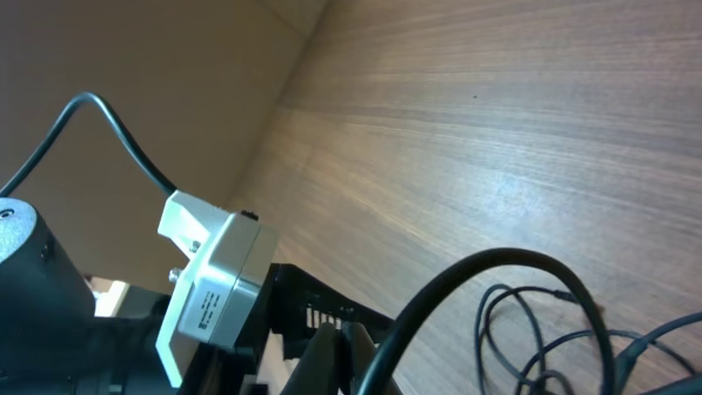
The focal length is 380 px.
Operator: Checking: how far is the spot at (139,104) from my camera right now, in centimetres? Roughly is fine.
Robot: Roughly 72 cm
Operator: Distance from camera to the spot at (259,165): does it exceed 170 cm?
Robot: No
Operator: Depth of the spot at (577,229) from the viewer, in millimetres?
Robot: Roughly 307 mm
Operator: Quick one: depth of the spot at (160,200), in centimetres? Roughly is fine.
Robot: Roughly 80 cm
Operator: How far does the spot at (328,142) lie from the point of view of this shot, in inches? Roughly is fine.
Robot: Roughly 25 in
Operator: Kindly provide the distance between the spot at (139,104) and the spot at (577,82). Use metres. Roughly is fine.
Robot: Roughly 0.72 m
